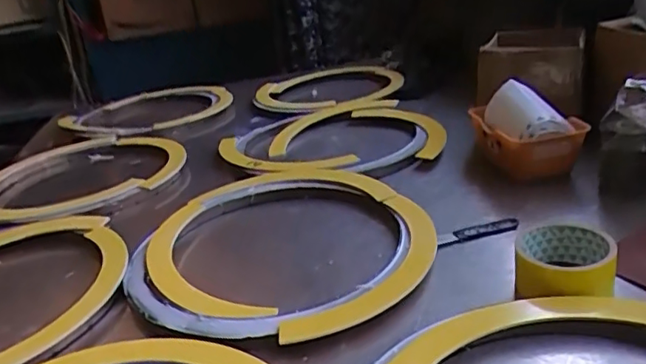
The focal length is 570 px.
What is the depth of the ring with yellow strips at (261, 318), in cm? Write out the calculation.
Edges: (132, 255), (436, 255)
Actual size ≈ 35.2 cm
Size in the image = 436 - 132 = 304 px
Distance = focal length · actual size / size in the image = 570 · 35.2 / 304 = 66.0 cm
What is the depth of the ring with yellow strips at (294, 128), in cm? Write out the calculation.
Edges: (218, 148), (445, 129)
Actual size ≈ 37.6 cm
Size in the image = √((445 - 218)² + (148 - 129)²) = 228 px
Distance = focal length · actual size / size in the image = 570 · 37.6 / 228 = 94.0 cm
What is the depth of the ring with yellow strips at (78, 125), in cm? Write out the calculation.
Edges: (60, 127), (231, 93)
Actual size ≈ 38.4 cm
Size in the image = √((231 - 60)² + (127 - 93)²) = 174 px
Distance = focal length · actual size / size in the image = 570 · 38.4 / 174 = 125.8 cm
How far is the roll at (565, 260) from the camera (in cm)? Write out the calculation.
Edges: (514, 260), (617, 260)
Actual size ≈ 9.5 cm
Size in the image = 617 - 514 = 103 px
Distance = focal length · actual size / size in the image = 570 · 9.5 / 103 = 52.6 cm
